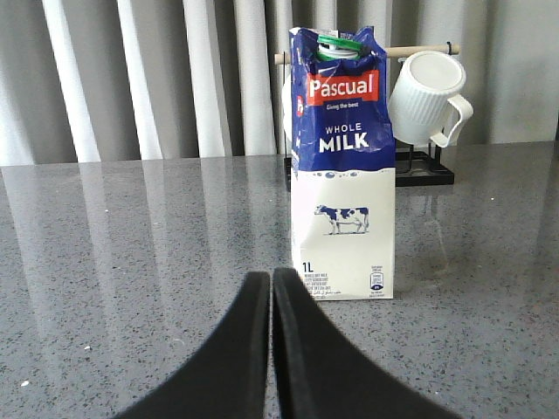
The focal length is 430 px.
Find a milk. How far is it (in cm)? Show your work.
Location: (342, 167)
Edge pixels: (337, 36), (346, 299)
Span in pixels = √((346 - 337)² + (299 - 36)²) = 263 px
Real span ≈ 19.1 cm
Distance = focal length · real span / span in pixels = 430 · 19.1 / 263 = 31.2 cm
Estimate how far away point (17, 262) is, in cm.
42.1
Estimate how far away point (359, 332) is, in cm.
29.9
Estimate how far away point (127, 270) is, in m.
0.40
